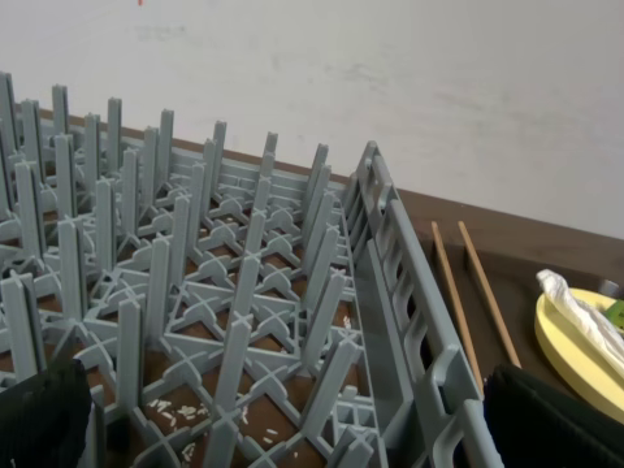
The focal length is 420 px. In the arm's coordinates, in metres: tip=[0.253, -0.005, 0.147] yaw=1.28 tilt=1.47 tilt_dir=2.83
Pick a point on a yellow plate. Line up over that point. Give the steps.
Yellow plate: pixel (585, 369)
Spot straight below the gripper: below the image
Gap right in the image ≈ 0.304 m
Gap up in the image ≈ 0.186 m
Image right, in the arm's axes = (cos(yaw), sin(yaw)) = (cos(1.28), sin(1.28)) = (0.287, 0.958)
Image up, in the arm's axes = (-sin(yaw), cos(yaw)) = (-0.958, 0.287)
Move = gap right × image right + gap up × image up = 0.304 × (0.287, 0.958) + 0.186 × (-0.958, 0.287) = (-0.091, 0.345) m
Goal = tip + move = (0.253, -0.005) + (-0.091, 0.345) = (0.162, 0.340) m
Length of the move = √((-0.091)² + 0.345²) = 0.357 m
Lined up to begin with (within 0.02 m)? 0.357 ≥ 0.02, so no
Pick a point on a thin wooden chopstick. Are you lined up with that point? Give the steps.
Thin wooden chopstick: pixel (466, 238)
Spot straight below the gripper: below the image
Gap right in the image ≈ 0.241 m
Gap up in the image ≈ 0.349 m
Image right, in the arm's axes = (cos(yaw), sin(yaw)) = (cos(1.28), sin(1.28)) = (0.287, 0.958)
Image up, in the arm's axes = (-sin(yaw), cos(yaw)) = (-0.958, 0.287)
Move = gap right × image right + gap up × image up = 0.241 × (0.287, 0.958) + 0.349 × (-0.958, 0.287) = (-0.265, 0.331) m
Goal = tip + move = (0.253, -0.005) + (-0.265, 0.331) = (-0.012, 0.326) m
Length of the move = √((-0.265)² + 0.331²) = 0.424 m
Lined up (within 0.02 m)? 0.424 ≥ 0.02, so no
